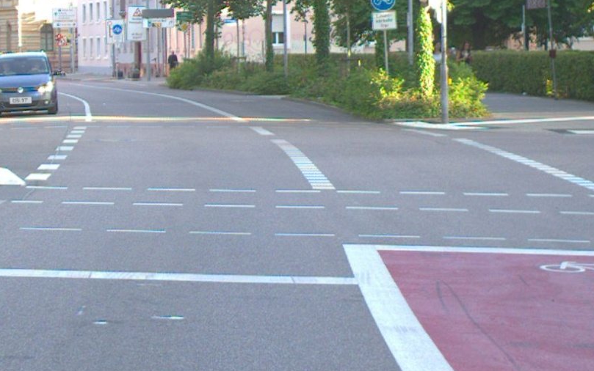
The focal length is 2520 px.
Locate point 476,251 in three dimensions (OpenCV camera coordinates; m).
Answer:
(1.39, 0.51, 19.61)

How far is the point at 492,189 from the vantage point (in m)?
29.3

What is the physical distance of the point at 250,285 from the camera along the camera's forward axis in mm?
16497

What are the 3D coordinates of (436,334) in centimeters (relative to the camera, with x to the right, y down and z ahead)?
(76, 82, 1389)

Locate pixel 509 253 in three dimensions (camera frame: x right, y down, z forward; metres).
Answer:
(1.67, 0.52, 19.81)

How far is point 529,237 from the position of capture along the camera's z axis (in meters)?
21.7

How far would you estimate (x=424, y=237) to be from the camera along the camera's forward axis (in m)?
21.3

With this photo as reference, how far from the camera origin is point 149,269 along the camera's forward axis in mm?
17484

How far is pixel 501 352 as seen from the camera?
1312cm

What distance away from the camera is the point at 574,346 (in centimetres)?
1335

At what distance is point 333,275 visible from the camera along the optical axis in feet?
57.3

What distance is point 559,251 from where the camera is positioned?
1978 centimetres
